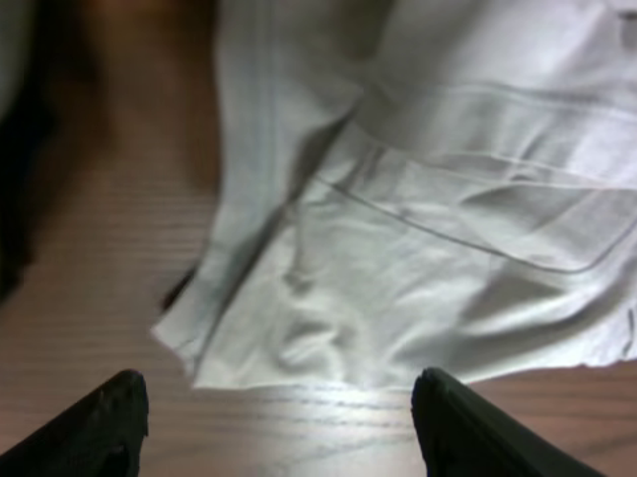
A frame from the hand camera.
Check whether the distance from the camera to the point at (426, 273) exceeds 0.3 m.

No

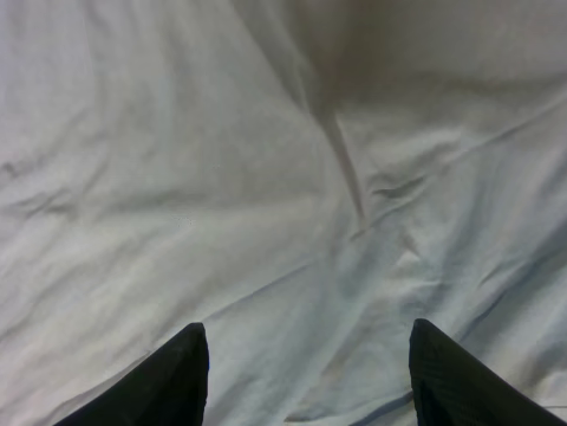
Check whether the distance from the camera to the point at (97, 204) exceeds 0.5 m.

No

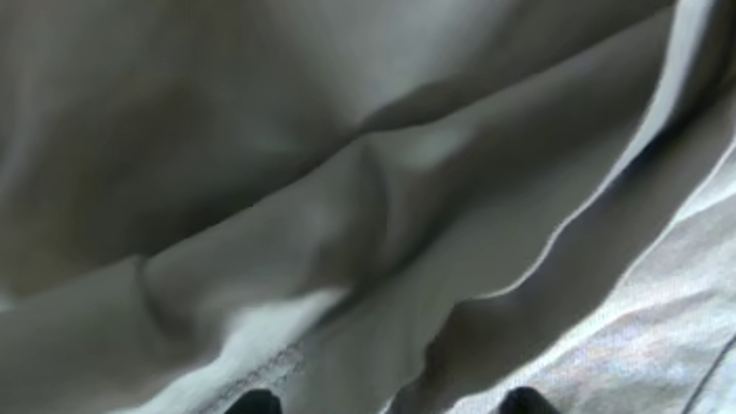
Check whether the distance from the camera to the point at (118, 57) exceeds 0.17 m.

No

